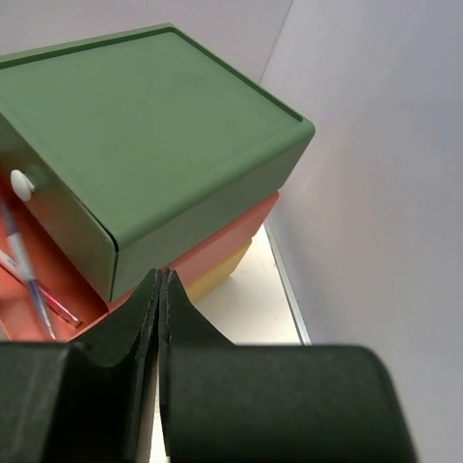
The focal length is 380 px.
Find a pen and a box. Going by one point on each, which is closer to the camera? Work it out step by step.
Pen: at (25, 267), depth: about 32.2 cm
Box: at (136, 144), depth: about 24.3 cm
Depths: 24.3 < 32.2
Closer to the camera: box
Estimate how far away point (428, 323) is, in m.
0.33
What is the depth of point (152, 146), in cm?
24.5
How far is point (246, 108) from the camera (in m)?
0.29
